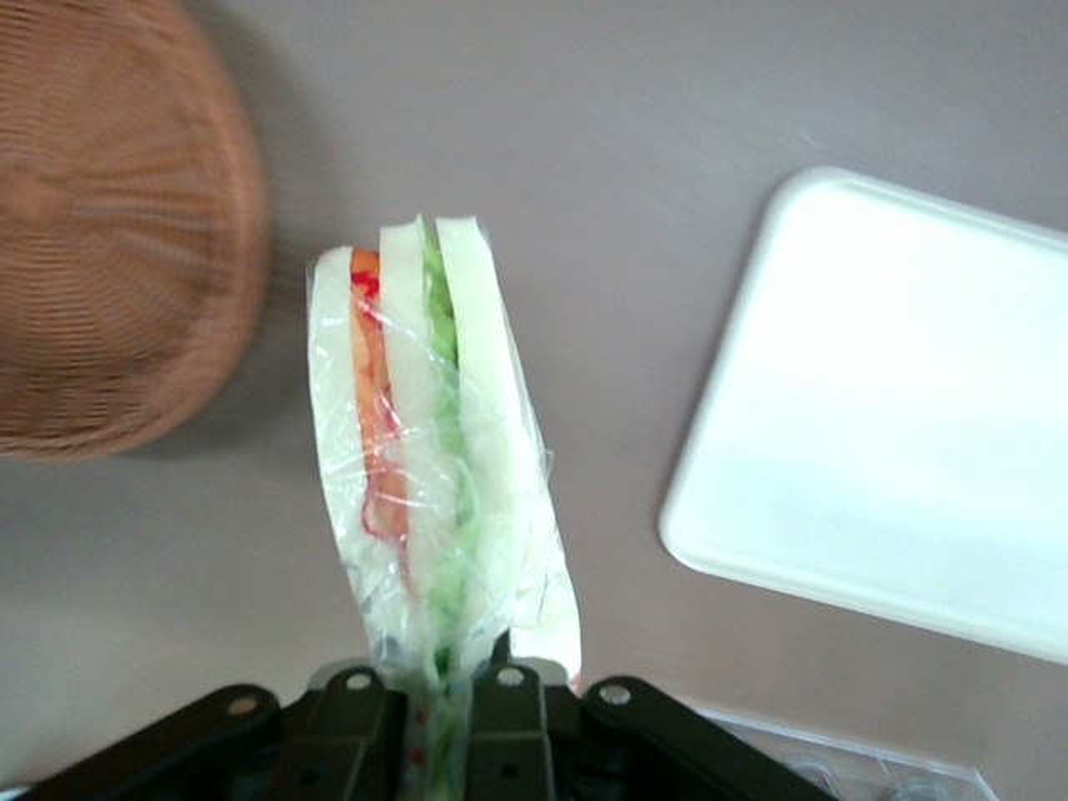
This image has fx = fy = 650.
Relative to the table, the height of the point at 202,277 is 0.7 in.
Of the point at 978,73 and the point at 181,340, the point at 978,73 is lower.
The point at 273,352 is 0.0 in above the table.
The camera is 15.9 in above the table.
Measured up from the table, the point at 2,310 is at 0.7 in.
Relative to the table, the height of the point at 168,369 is 1.4 in.
